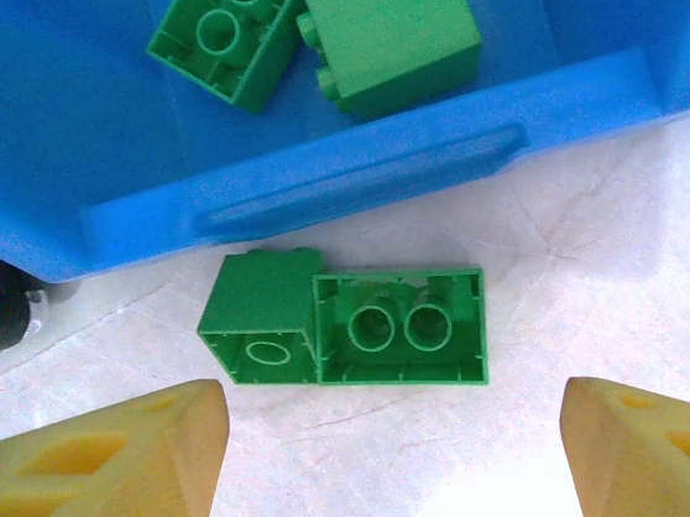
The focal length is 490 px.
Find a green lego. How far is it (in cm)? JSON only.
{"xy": [388, 22], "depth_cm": 12.1}
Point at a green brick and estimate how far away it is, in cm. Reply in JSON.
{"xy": [256, 325], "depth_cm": 13.2}
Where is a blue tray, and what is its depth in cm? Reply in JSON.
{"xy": [616, 25], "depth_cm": 10.2}
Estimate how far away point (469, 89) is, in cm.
15.0
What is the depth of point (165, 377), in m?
0.168
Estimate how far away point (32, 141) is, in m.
0.106
